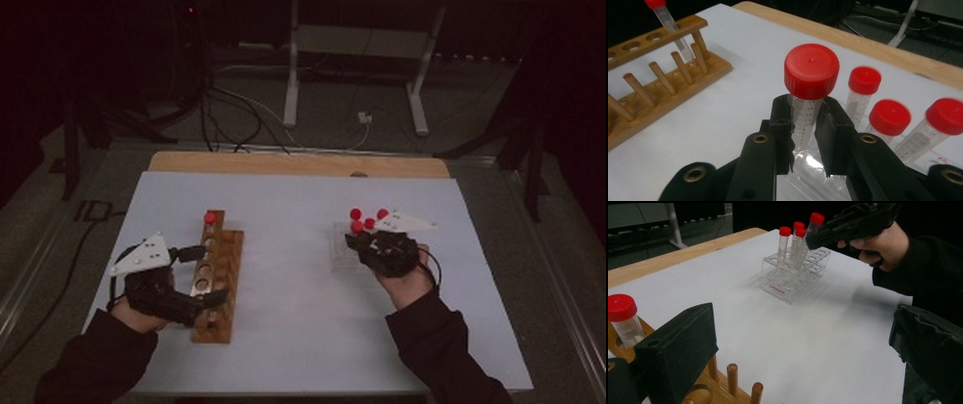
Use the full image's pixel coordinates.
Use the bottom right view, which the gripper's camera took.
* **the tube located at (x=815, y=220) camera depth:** 10.9 inches
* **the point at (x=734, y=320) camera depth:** 12.5 inches
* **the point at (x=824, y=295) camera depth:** 16.3 inches
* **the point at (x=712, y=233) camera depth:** 80.6 inches
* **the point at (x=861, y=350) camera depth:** 12.1 inches
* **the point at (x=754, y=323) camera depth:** 12.5 inches
